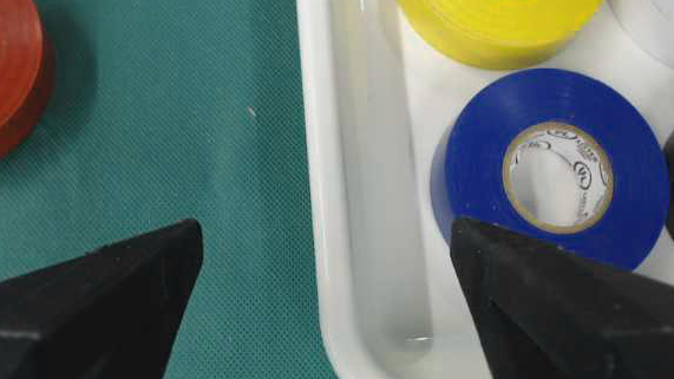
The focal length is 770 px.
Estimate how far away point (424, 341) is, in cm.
24.7
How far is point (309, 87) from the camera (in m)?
0.220
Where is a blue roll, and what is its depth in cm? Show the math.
Location: (470, 167)
Edges: (454, 125), (667, 191)
Apparent size = sqrt((667 - 454)**2 + (191 - 125)**2) = 223 px
True size ~ 7.3 cm
Depth = focal length * true size / apparent size = 770 * 7.3 / 223 = 25.2 cm
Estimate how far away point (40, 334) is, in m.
0.090
